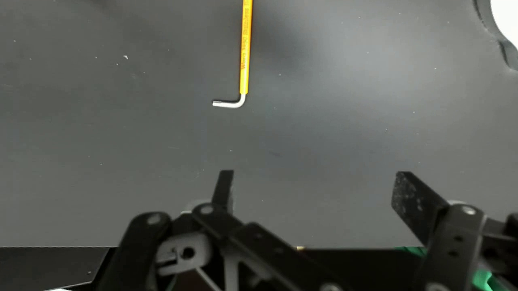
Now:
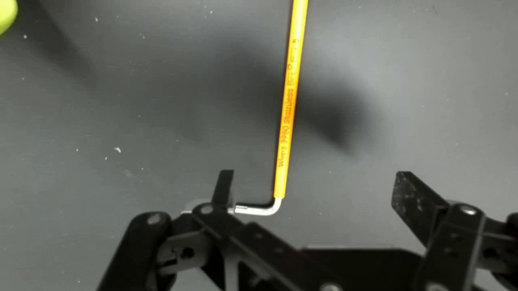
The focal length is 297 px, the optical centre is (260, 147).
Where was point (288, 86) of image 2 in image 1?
[245, 5]
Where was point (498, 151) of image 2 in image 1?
[397, 57]
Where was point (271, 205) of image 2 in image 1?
[238, 100]
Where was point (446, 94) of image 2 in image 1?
[357, 12]
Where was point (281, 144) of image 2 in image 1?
[243, 51]
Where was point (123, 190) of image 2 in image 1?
[130, 89]
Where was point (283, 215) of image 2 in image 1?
[247, 109]
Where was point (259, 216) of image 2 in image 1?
[229, 108]
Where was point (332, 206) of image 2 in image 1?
[282, 101]
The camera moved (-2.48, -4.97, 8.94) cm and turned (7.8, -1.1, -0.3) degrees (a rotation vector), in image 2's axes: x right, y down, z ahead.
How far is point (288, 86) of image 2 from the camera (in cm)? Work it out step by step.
Match in image 1: (245, 5)
Lens distortion: small
Without the rotation = (245, 5) rotated by (-7.8, 1.1, 0.3) degrees = (252, 52)
Disparity in x = 252 - 288 = -36 px
Pixels from centre = 252 - 260 = -8 px
Depth = (focal length * move right - pixels from centre * move ahead) / disparity = (297 * (-2.48) - (-8) * 8.94) / (-36) = (-736.56 - (-71.52)) / (-36) = -665.04 / (-36) = 18.5 cm
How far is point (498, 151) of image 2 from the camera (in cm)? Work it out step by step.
Match in image 1: (397, 57)
Lens distortion: small
Without the rotation = (397, 57) rotated by (-7.8, 1.1, 0.3) degrees = (400, 100)
Disparity in x = 400 - 498 = -98 px
Pixels from centre = 400 - 260 = 140 px
Depth = (focal length * move right - pixels from centre * move ahead) / disparity = (297 * (-2.48) - 140 * 8.94) / (-98) = (-736.56 - 1251.6) / (-98) = -1988.16 / (-98) = 20.3 cm
